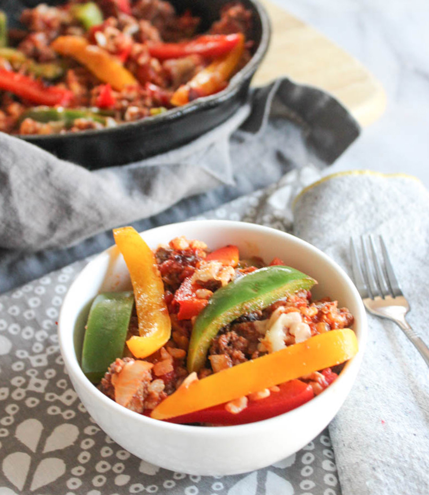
Guess how far the red bell pepper strip at pixel x=254, y=407 is from the lens.
A: 0.28 m
B: 0.41 m
C: 0.59 m
=> B
The white ceramic bowl rim at pixel x=238, y=428 closer than 0.2 m to the lens?
A: No
B: Yes
=> A
What's the range from the camera to the white bowl at pixel x=211, y=439?
A: 0.40 m
B: 0.08 m
C: 0.23 m
D: 0.14 m
=> A
